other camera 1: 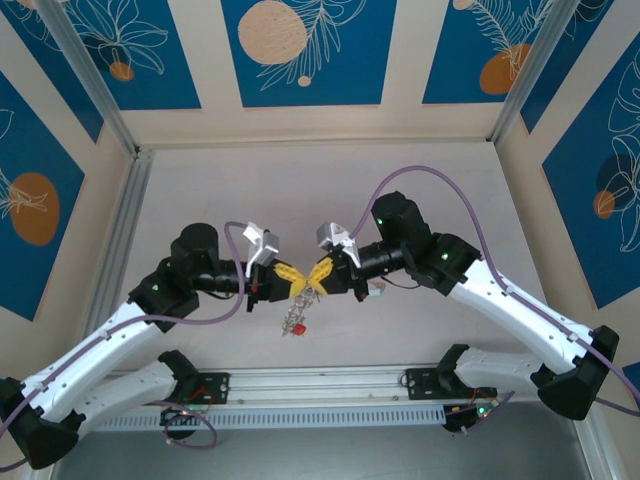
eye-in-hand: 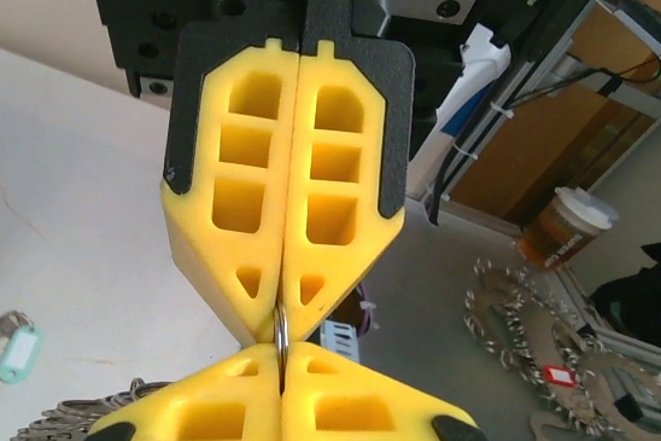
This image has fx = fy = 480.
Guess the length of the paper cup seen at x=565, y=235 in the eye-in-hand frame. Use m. 0.142 metres.
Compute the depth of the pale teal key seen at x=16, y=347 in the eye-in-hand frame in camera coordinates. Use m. 0.378 metres.
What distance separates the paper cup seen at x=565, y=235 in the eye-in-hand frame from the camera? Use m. 0.763 metres.
